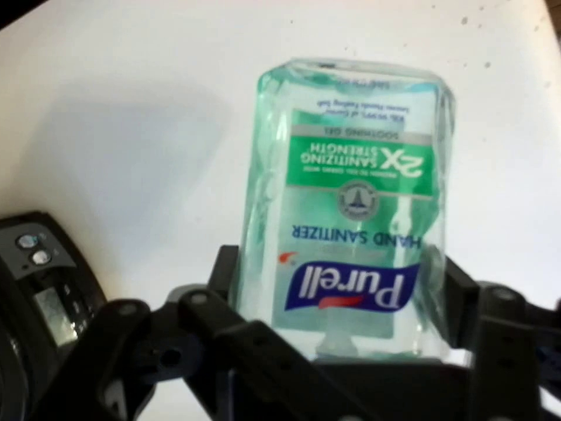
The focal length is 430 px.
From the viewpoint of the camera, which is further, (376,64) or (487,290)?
(376,64)

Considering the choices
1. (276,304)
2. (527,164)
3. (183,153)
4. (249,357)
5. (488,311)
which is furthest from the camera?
(183,153)

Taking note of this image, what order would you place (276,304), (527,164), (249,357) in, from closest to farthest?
(249,357) → (276,304) → (527,164)

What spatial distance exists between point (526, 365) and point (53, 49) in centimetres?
30.0

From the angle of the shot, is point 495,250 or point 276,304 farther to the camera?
point 495,250

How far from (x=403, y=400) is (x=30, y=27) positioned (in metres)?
0.306

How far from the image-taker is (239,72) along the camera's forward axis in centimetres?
25.5

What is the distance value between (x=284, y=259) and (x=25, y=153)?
241 mm

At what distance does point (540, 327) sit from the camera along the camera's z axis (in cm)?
11.8

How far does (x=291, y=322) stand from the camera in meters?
0.141

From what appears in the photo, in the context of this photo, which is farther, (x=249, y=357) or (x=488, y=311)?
(x=488, y=311)

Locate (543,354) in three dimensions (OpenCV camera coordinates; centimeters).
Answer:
(7.0, 3.8, 12.0)

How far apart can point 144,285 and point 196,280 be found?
40 millimetres

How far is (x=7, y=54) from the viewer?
0.276 meters

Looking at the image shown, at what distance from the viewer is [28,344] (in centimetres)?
25.8

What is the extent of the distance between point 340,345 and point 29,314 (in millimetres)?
211

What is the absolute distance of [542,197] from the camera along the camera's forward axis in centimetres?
24.4

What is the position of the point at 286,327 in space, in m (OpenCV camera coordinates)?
(0.002, 0.038, 0.141)

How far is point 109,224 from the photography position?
0.953ft

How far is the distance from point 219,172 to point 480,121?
0.495 feet

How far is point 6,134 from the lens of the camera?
0.949 feet

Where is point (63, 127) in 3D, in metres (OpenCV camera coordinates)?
(-0.147, -0.056, 0.281)

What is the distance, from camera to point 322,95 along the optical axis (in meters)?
0.145
